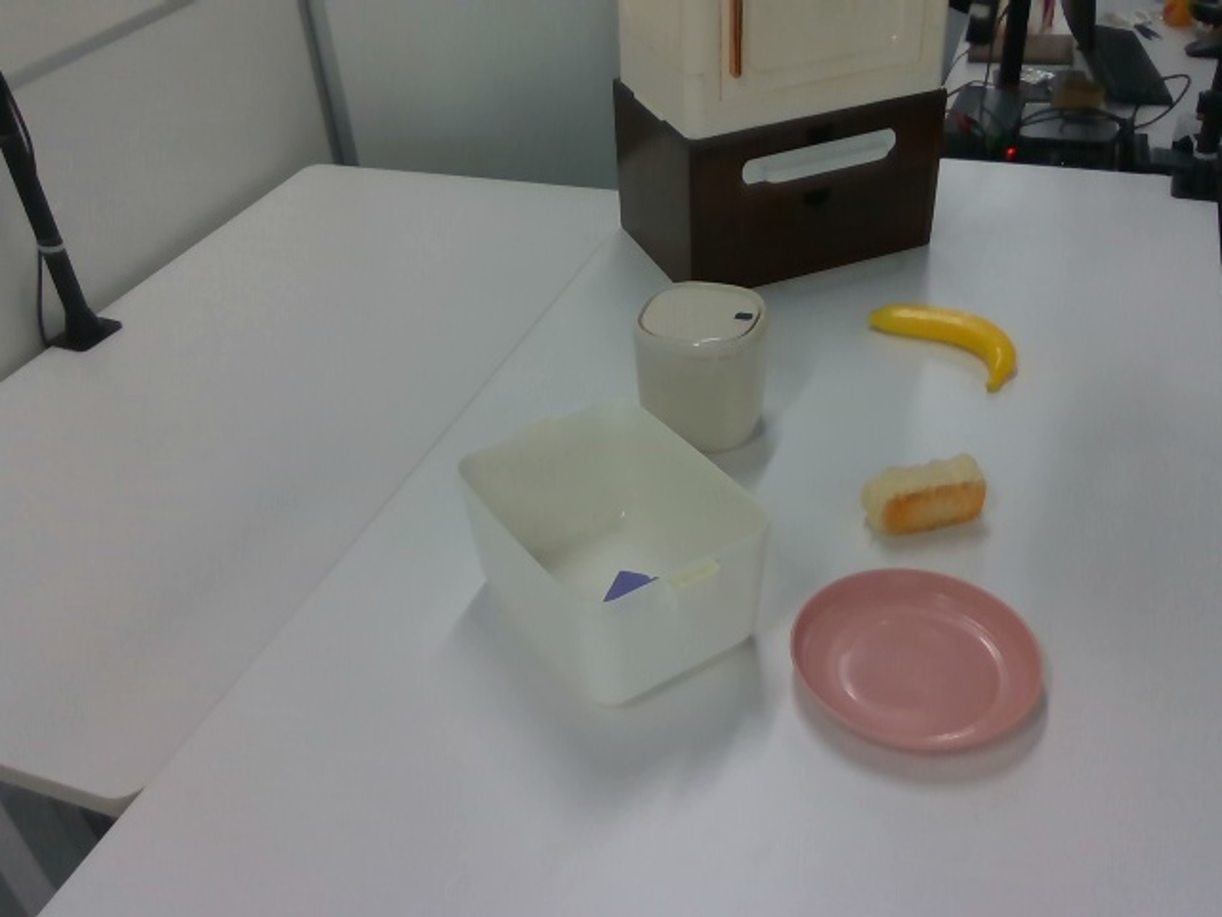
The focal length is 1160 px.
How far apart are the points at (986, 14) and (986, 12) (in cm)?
0.2
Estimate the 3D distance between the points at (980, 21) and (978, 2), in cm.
1.7
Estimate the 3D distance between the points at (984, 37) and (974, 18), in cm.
2.1
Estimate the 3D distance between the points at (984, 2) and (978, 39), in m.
0.032
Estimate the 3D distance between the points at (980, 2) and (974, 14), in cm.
1.1
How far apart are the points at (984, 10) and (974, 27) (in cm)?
1.8
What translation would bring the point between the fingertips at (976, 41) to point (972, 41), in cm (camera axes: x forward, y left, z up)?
-0.5, 0.5, -0.2
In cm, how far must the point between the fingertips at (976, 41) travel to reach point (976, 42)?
0.8
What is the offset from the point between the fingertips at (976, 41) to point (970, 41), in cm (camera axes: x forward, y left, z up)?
-0.4, 0.7, -0.2
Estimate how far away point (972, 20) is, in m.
1.037
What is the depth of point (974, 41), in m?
1.053
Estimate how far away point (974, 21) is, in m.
1.037
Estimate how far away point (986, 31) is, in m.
1.043
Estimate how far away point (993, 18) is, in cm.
103.6
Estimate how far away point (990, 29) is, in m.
1.040
